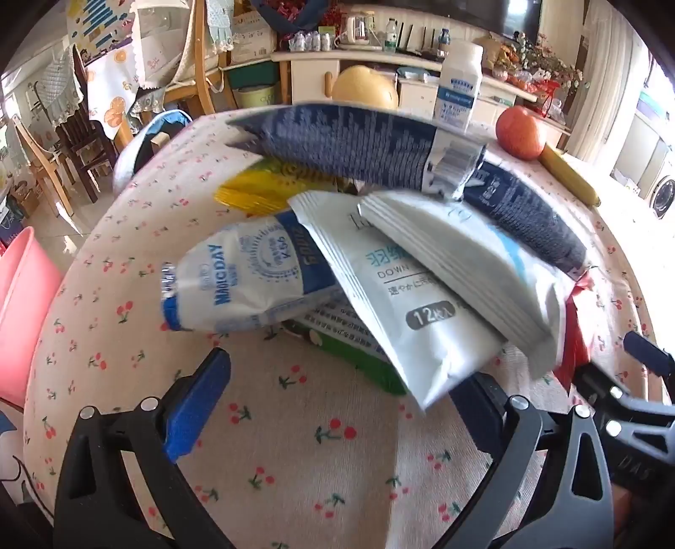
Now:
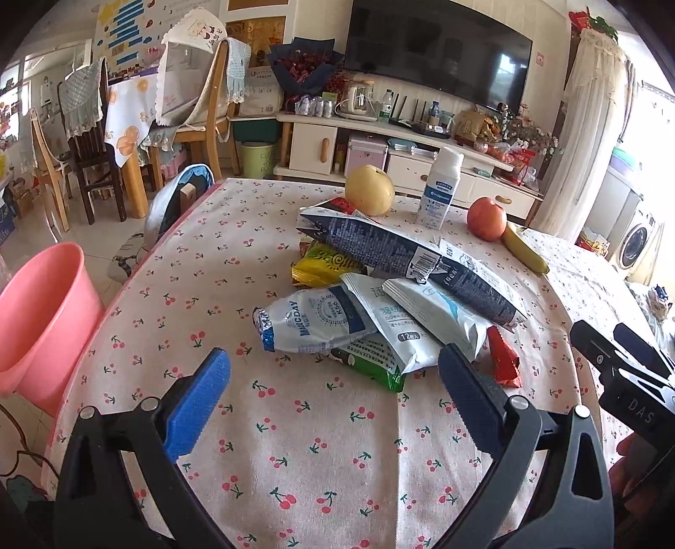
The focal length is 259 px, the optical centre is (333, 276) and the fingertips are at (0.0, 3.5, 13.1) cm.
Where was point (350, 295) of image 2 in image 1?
[305, 226]
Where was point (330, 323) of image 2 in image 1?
[269, 277]
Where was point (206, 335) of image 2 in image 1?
[134, 305]
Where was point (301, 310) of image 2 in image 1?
[229, 258]
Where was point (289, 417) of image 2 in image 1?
[220, 430]
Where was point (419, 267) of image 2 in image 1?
[446, 169]
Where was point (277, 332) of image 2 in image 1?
[185, 300]
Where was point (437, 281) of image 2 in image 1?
[468, 198]
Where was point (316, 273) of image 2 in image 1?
[259, 192]
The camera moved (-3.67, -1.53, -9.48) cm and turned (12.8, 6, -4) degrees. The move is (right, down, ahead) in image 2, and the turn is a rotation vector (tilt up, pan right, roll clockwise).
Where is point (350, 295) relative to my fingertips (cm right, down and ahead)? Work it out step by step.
In image 1: (305, 226)
Lens distortion: small
Corrected for the turn = (305, 226) rotated by (-12.8, -6, 4) degrees = (279, 281)
Disparity in x = 279 - 350 = -71 px
Pixels from centre = 279 - 333 = -54 px
Depth = (focal length * move right - pixels from centre * move ahead) / disparity = (259 * (-3.67) - (-54) * (-9.48)) / (-71) = (-950.53 - 511.92) / (-71) = -1462.45 / (-71) = 20.6 cm
Right of the camera = (x - centre x) * depth / focal length = (350 - 333) * 20.6 / 259 = 1.4 cm
Down from the camera = (y - centre y) * depth / focal length = (295 - 276) * 20.6 / 259 = 1.5 cm
Offset = (right, down, depth) - fingertips = (1.4, 1.5, 20.6) - (0.0, 3.5, 13.1) = (1.4, -2.0, 7.5) cm
If I closed now, would that point be between the fingertips? no
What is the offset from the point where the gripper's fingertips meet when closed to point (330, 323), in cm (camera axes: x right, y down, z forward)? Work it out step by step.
In image 1: (269, 277)
Lens distortion: small
Corrected for the turn = (269, 277) rotated by (-12.8, -6, 4) degrees = (235, 331)
Disparity in x = 235 - 330 = -95 px
Pixels from centre = 235 - 333 = -98 px
Depth = (focal length * move right - pixels from centre * move ahead) / disparity = (259 * (-3.67) - (-98) * (-9.48)) / (-95) = (-950.53 - 929.04) / (-95) = -1879.57 / (-95) = 19.8 cm
Right of the camera = (x - centre x) * depth / focal length = (330 - 333) * 19.8 / 259 = -0.2 cm
Down from the camera = (y - centre y) * depth / focal length = (323 - 276) * 19.8 / 259 = 3.6 cm
Offset = (right, down, depth) - fingertips = (-0.2, 3.6, 19.8) - (0.0, 3.5, 13.1) = (-0.2, 0.1, 6.7) cm
If I closed now, would that point be between the fingertips? no
